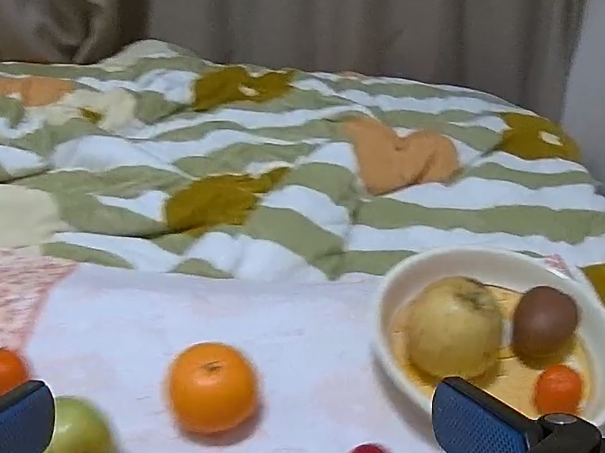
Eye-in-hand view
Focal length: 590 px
1. Is the big orange at (213, 393) too wide for a 0.04 metres grip? Yes or no?
yes
2. To reach the bowl at (503, 268), which way would the big orange at (213, 393) need to slide across the image, right or left?
right
3. The big orange at (213, 393) is the goal: which vertical direction on screen gets the bowl at (503, 268) there?
down
